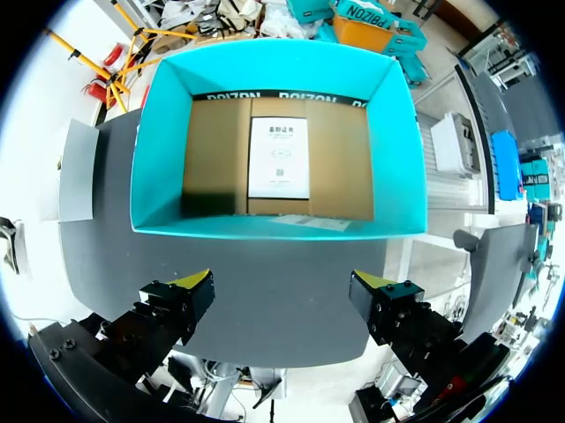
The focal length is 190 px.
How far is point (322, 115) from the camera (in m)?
0.338
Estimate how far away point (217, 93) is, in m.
0.314
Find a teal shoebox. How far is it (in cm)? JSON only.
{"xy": [274, 70], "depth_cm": 25.6}
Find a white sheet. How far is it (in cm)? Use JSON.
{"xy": [278, 159], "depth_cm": 34.3}
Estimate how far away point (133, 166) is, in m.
0.188
